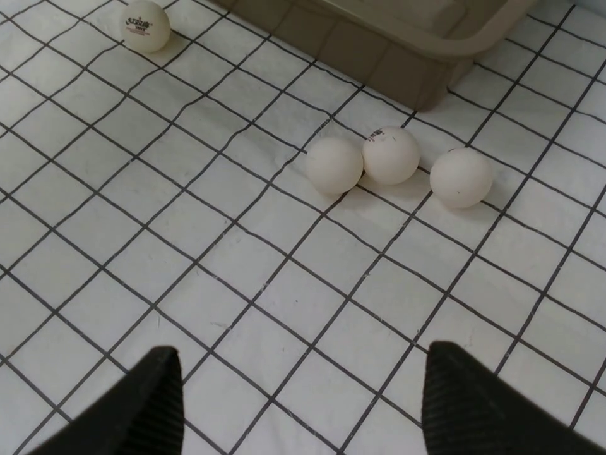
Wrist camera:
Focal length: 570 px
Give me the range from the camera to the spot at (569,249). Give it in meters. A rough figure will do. 0.39 m
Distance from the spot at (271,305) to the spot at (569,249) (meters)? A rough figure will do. 0.20 m
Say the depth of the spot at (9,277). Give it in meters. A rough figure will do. 0.37 m
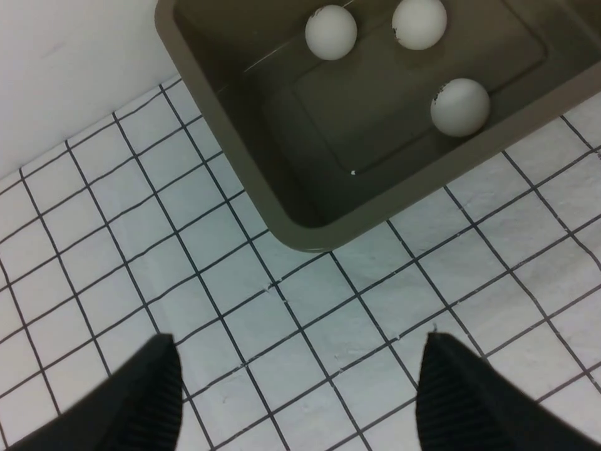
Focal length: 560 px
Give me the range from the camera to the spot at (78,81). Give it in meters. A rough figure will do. 0.44 m
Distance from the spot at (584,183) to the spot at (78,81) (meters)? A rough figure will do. 0.38 m
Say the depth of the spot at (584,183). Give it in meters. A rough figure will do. 0.40 m
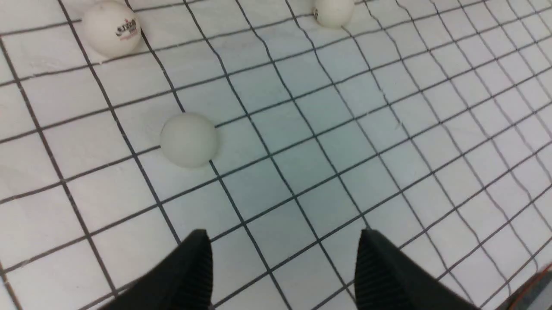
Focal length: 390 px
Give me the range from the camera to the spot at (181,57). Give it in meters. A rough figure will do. 0.33 m
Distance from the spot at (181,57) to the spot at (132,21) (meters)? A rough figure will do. 0.05 m
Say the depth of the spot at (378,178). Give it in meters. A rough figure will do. 0.35 m
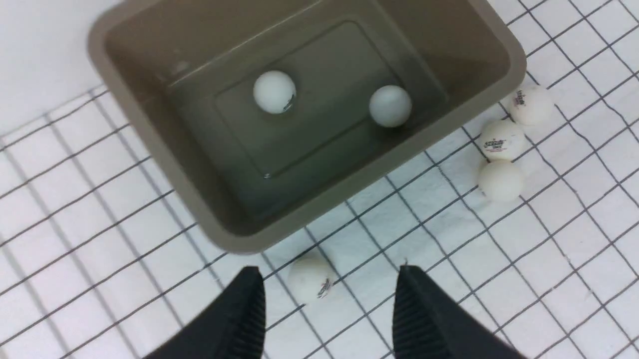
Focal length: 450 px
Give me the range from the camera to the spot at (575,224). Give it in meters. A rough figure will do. 0.45 m
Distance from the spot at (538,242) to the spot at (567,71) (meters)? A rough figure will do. 0.20 m
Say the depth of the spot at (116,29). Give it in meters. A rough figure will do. 0.36 m
